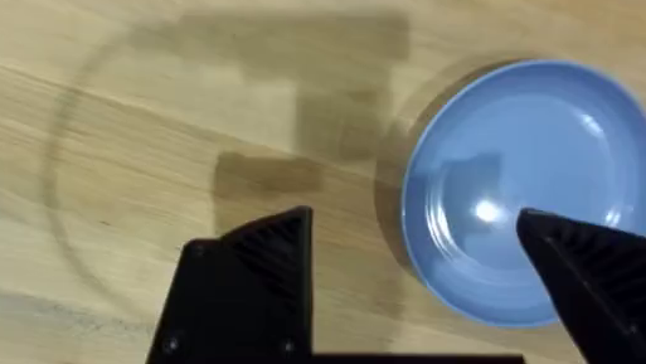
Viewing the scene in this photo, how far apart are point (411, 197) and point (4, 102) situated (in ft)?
0.846

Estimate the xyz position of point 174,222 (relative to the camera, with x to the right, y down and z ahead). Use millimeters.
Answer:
(-97, 26, 296)

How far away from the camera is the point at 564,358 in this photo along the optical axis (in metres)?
0.351

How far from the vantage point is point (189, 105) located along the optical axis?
11.21 inches

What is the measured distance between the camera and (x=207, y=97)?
0.285 meters

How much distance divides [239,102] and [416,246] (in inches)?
5.79

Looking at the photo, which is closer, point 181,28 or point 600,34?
point 181,28

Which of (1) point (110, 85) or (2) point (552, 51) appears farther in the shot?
(2) point (552, 51)

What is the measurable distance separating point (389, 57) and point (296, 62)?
6.0cm

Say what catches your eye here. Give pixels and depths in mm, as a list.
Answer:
- plate (530, 190): 318 mm

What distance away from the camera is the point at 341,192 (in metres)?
0.306

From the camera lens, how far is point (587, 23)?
0.307 meters

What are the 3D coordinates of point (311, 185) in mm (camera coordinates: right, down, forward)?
(-8, 3, 303)

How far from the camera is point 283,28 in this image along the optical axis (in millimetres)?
285

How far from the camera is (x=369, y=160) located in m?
0.304

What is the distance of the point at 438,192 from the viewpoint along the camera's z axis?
31.1 cm

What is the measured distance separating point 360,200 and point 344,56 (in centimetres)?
9.4
